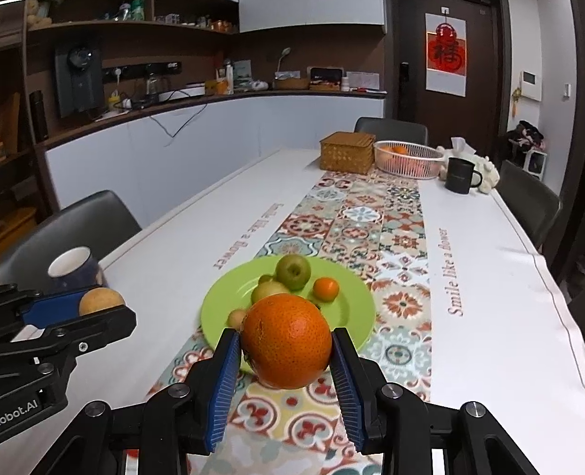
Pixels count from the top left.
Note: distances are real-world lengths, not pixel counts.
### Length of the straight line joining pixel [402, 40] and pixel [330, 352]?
It comes to 2466 mm.

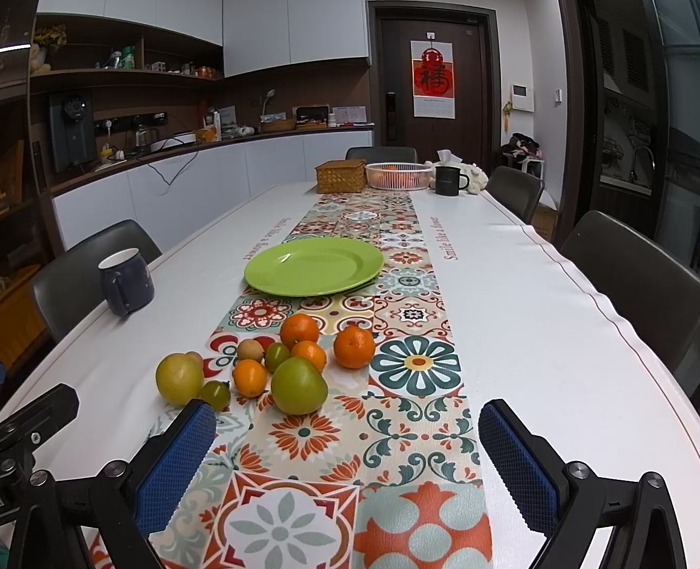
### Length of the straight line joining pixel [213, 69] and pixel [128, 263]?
It comes to 2247 mm.

